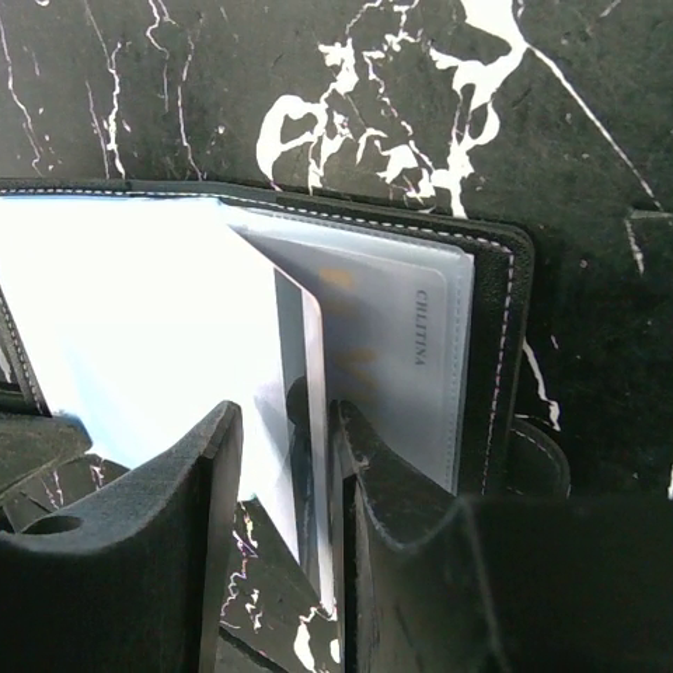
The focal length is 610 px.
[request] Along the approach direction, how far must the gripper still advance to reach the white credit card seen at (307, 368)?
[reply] 0.8 cm
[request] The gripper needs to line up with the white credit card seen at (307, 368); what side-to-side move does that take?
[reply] 0.6 cm right
